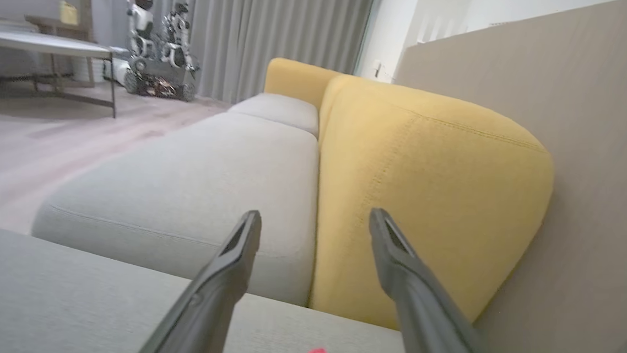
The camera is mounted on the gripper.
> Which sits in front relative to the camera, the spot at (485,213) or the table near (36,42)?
Closer: the spot at (485,213)
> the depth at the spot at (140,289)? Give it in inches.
It's roughly 13.1in from the lens.
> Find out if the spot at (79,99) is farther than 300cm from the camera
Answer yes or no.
No
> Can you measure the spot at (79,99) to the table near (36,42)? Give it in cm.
Straight line: 48.2cm.
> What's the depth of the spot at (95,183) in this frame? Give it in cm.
It's roughly 55.2cm from the lens.
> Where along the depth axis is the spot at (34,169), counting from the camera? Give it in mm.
Close to 1144mm.
